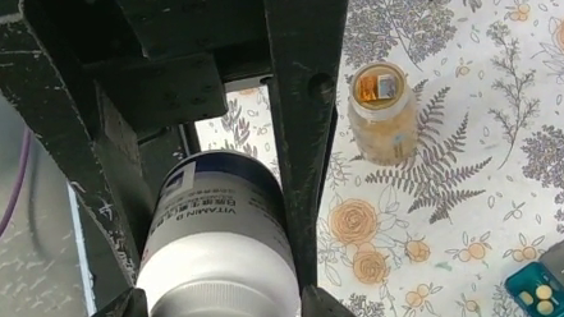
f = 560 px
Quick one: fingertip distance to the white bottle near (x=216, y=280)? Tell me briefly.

The fingertips are 0.7 centimeters from the white bottle near (x=216, y=280).

